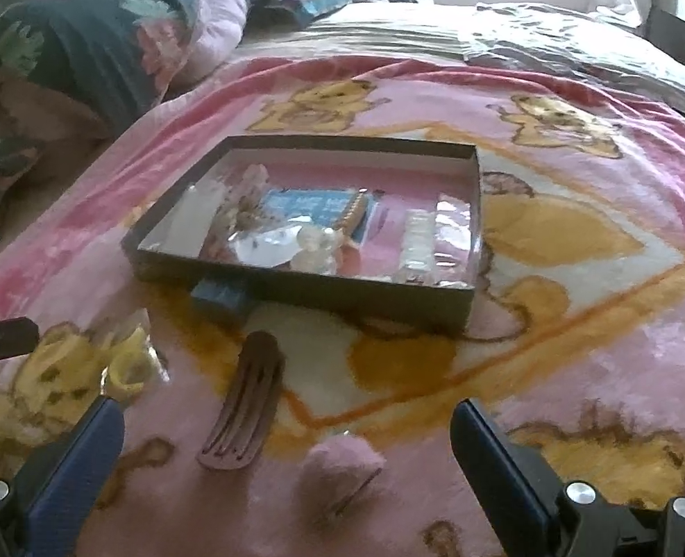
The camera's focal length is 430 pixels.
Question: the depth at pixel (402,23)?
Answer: Around 116.2 centimetres.

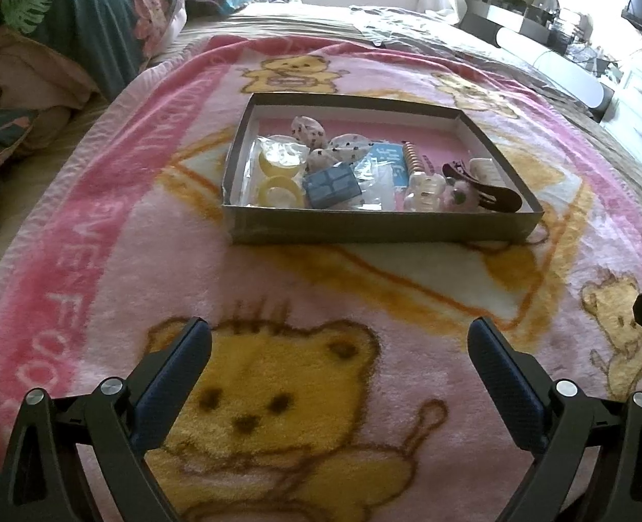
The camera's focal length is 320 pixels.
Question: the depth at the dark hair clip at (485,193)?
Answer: Around 26.2 centimetres.

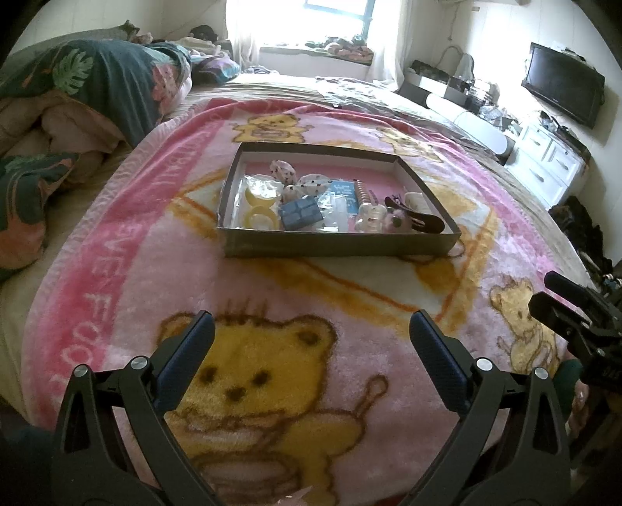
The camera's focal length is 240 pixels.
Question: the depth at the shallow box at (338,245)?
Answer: Around 25.1 centimetres.

